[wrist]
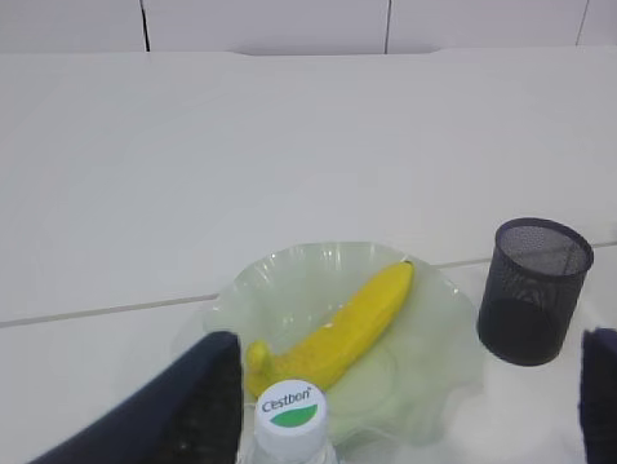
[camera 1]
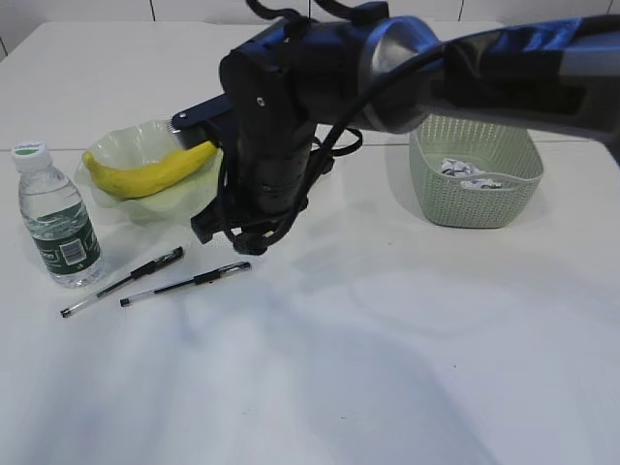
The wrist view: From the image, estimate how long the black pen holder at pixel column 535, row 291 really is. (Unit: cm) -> 12.9 cm end to end.
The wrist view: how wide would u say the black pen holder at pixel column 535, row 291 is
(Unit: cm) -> 7.7 cm
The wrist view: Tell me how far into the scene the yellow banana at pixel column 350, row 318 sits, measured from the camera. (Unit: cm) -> The yellow banana at pixel column 350, row 318 sits about 52.7 cm away.
